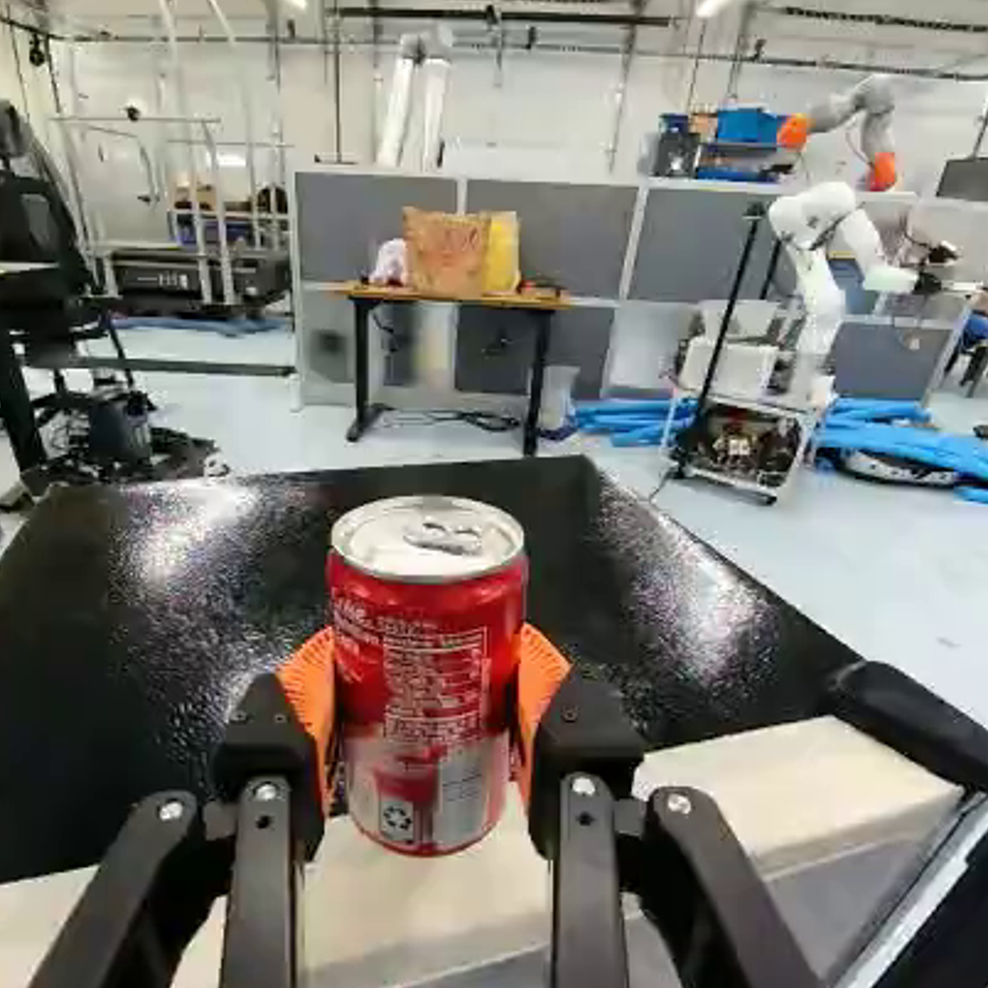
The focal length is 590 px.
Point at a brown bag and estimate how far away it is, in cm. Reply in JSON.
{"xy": [443, 242], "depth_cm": 241.5}
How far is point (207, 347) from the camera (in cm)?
476.8
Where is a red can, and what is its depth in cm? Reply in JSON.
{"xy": [428, 573], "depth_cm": 14.3}
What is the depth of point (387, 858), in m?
0.20
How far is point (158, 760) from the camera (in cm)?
24.0
